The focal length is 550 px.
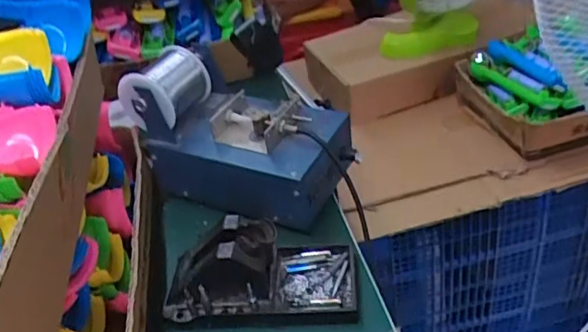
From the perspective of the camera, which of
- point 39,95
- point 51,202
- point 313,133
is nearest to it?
point 51,202

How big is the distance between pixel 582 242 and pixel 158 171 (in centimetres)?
77.5

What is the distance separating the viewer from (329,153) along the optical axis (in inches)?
20.02

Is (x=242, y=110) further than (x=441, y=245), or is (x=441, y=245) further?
(x=441, y=245)

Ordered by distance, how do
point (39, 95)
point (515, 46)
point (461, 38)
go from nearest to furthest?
point (39, 95) → point (515, 46) → point (461, 38)

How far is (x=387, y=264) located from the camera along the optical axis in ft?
3.043

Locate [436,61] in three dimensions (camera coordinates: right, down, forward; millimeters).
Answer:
(239, -175, 924)

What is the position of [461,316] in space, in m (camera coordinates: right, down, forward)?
(0.316, 0.282, 1.033)

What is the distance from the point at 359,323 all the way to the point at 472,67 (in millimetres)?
550

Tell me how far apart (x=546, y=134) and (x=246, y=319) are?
0.532 meters

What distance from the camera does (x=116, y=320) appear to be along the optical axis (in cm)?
42.8

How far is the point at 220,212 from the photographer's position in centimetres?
56.5

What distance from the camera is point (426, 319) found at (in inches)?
40.54

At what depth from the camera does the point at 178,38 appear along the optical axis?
767 millimetres

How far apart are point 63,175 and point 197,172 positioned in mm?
212

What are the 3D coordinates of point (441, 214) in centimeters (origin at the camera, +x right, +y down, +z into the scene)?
(20.8, 6.8, 77.3)

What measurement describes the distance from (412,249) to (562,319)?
44.8cm

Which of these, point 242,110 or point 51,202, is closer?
point 51,202

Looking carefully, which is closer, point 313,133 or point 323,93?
point 313,133

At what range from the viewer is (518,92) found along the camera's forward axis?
804mm

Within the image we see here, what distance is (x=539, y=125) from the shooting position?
2.490ft

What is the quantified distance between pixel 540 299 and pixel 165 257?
2.667 feet

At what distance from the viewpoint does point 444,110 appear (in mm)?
948
